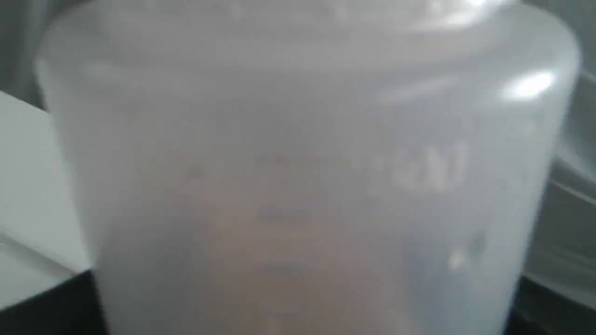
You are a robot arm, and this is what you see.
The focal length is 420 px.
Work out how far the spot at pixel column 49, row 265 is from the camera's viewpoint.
The camera is 0.382 metres from the spot at pixel column 49, row 265.
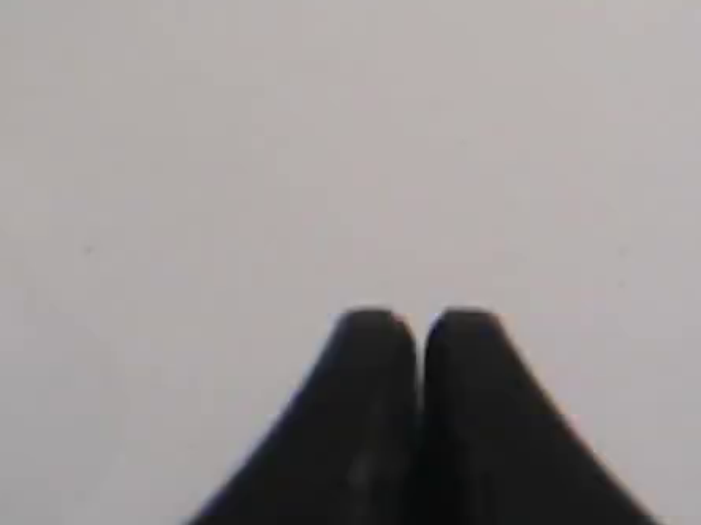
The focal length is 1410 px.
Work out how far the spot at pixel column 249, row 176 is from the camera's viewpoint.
The camera is 0.423 metres from the spot at pixel column 249, row 176.
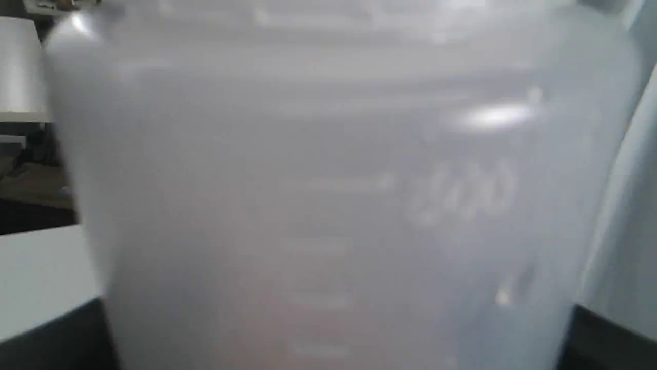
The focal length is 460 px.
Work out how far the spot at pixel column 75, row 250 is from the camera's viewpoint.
The camera is 0.656 metres from the spot at pixel column 75, row 250.
